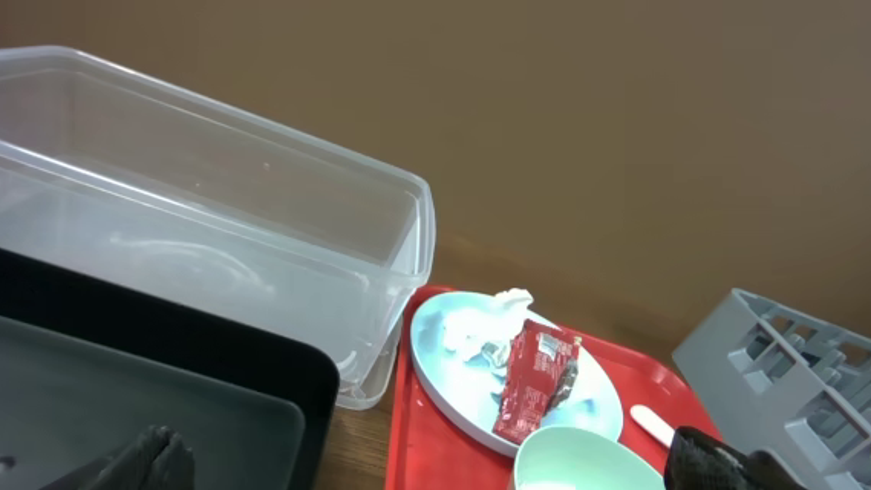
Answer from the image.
To come in line with the gripper, the light blue round plate seen at (461, 383) has to travel across the image to the left.
Which way the red sauce packet moves to reach the black tray seen at (80, 360), left or right in the image: left.
Shifting the black tray seen at (80, 360) onto where the bowl seen at (579, 476) is means going, along the camera's axes, 0.29 m to the right, 0.08 m down and 0.04 m forward.
